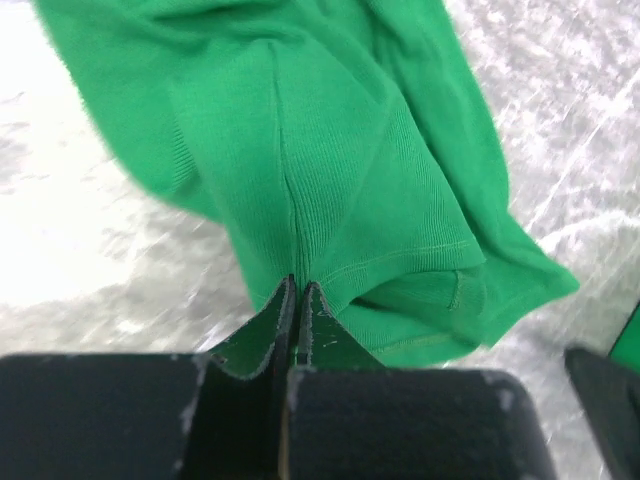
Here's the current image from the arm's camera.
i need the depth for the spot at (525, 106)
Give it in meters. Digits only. 0.261
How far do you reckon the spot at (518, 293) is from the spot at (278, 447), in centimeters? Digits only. 25.7
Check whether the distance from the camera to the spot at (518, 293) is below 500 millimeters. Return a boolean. True
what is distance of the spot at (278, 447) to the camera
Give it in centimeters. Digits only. 6.5
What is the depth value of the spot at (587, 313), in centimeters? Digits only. 32.8
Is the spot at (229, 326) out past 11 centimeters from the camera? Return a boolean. True
